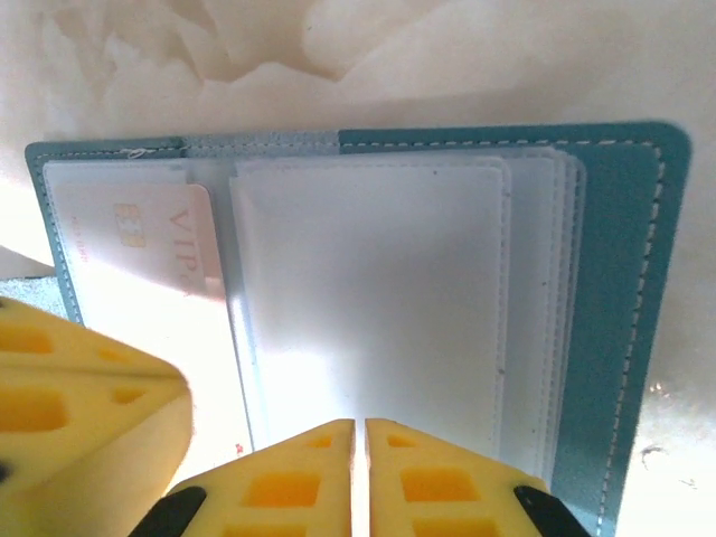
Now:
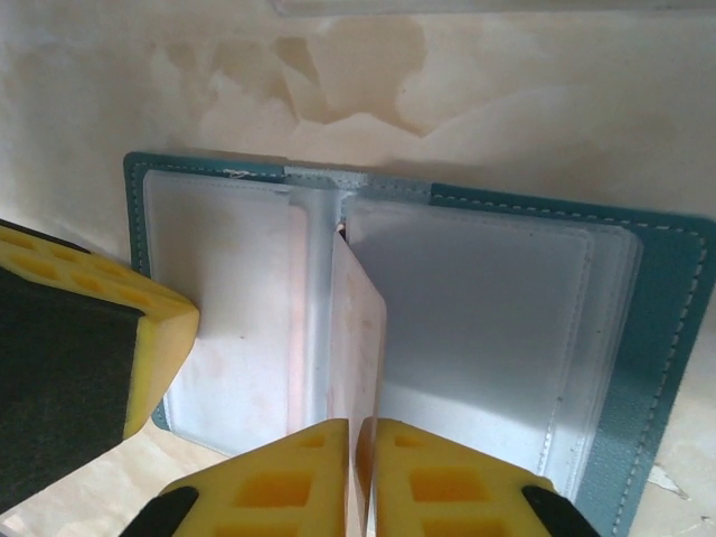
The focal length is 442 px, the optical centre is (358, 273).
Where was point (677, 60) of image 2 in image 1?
out of view
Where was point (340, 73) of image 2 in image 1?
[238, 17]
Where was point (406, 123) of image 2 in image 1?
[318, 67]
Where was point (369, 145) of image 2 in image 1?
[282, 101]
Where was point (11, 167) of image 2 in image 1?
out of view
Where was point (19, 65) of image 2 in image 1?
out of view
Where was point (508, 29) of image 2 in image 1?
out of view
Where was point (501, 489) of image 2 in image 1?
on the gripper
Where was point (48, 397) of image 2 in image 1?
out of view
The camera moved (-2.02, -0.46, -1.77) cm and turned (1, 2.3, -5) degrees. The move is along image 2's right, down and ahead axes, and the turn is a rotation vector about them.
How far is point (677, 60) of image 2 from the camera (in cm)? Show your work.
Same point in image 1: out of view, so can't triangulate
Estimated depth ≈ 8.6 cm
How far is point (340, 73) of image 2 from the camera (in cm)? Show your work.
Same point in image 1: (238, 17)
Lens distortion: small
Corrected for the turn = (238, 17) rotated by (-1, -2.3, 5) degrees = (243, 14)
Disparity in x = 243 - 340 = -97 px
Pixels from centre = 243 - 358 = -115 px
Depth = (focal length · move right - pixels from centre · move ahead) / disparity = (442 · (-2.02) - (-115) · (-1.77)) / (-97) = (-892.84 - 203.55) / (-97) = -1096.39 / (-97) = 11.3 cm
